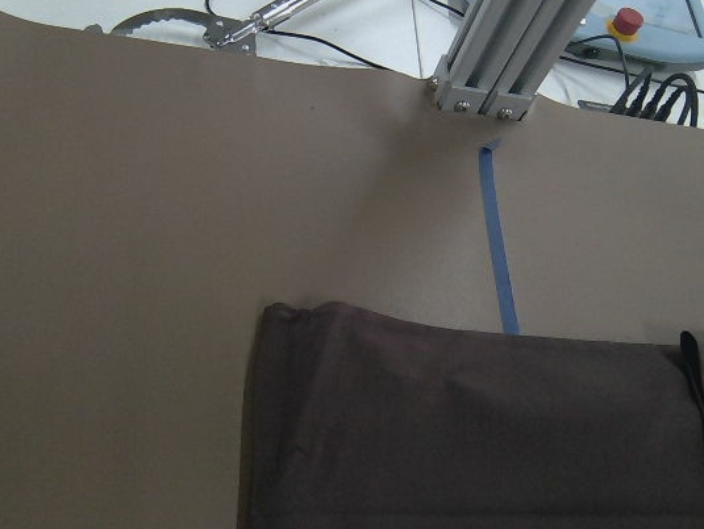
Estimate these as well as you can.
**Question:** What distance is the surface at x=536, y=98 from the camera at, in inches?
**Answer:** 18.5 inches

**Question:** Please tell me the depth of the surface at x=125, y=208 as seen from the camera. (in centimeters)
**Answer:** 34.4 centimeters

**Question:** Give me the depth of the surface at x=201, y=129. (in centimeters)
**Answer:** 38.5 centimeters

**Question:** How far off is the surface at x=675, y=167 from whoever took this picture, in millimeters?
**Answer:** 470 millimeters

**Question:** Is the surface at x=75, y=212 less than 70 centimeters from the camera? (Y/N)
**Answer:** Y

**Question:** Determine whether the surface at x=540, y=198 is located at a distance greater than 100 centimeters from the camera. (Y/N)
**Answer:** N

